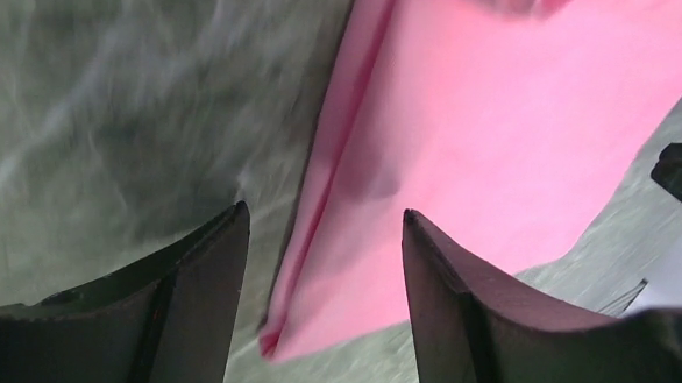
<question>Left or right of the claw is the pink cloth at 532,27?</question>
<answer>right</answer>
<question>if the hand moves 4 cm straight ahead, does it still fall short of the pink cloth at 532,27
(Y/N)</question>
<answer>Y</answer>
